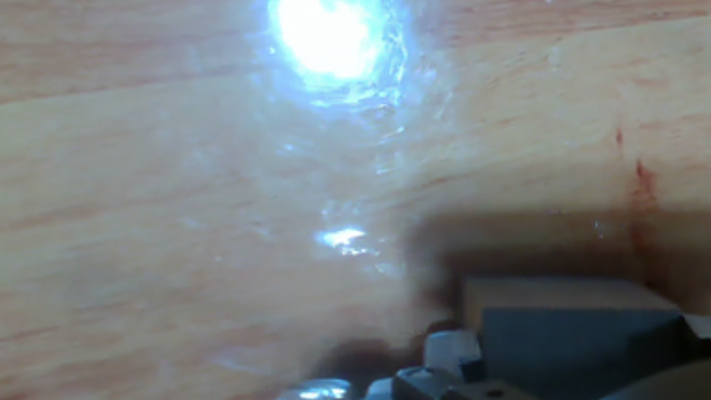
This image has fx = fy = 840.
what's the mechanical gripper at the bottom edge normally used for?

grabbing and holding things

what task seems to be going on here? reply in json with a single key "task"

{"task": "handling a block on a wooden surface"}

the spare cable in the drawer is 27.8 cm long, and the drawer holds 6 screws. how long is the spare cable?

27.8 cm

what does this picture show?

a close view of a shiny wood-grain surface with a bright light glaring off it, and a shadowed block beside some gripper parts at the bottom right.

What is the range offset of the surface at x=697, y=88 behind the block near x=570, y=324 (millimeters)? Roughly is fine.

In this image, the surface at x=697, y=88 is behind the block near x=570, y=324 by roughly 64 mm.

